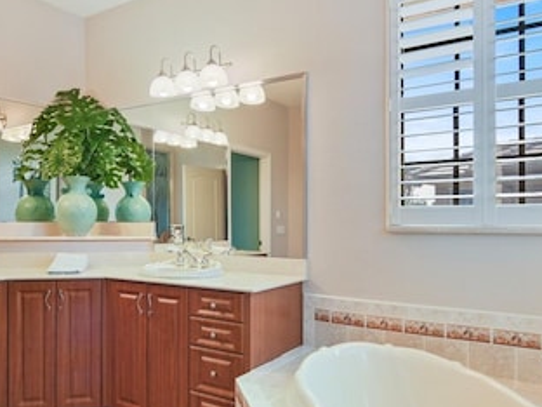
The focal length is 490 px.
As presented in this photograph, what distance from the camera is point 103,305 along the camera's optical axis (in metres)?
2.82

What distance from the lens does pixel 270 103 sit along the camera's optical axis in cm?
297

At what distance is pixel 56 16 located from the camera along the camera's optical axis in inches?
147

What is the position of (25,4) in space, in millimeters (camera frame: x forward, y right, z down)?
(3539, -1748, -1392)

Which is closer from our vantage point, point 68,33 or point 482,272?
point 482,272

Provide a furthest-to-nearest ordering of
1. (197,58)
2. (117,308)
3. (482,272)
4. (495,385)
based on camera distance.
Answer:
(197,58) > (117,308) > (482,272) > (495,385)

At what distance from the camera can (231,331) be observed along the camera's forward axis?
235 cm

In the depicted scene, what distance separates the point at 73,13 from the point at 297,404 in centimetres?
341

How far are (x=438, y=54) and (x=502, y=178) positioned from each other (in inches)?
26.8

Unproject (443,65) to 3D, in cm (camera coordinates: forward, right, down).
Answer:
(244, 83, -65)

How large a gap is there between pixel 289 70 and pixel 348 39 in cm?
38

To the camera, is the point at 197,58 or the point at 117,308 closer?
the point at 117,308

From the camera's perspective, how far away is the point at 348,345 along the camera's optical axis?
90.7 inches

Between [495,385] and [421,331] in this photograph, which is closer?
[495,385]

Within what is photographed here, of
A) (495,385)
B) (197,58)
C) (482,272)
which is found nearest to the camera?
(495,385)

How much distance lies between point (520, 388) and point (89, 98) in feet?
10.1

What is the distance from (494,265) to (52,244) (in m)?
2.71

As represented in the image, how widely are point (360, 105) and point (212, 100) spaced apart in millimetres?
987

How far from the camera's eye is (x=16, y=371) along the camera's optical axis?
8.86 ft

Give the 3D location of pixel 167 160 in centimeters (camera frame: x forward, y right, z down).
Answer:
(340, -72, -28)

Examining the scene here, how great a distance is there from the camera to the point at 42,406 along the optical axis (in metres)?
2.71

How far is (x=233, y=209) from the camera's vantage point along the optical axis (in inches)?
121

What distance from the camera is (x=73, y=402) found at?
9.01ft
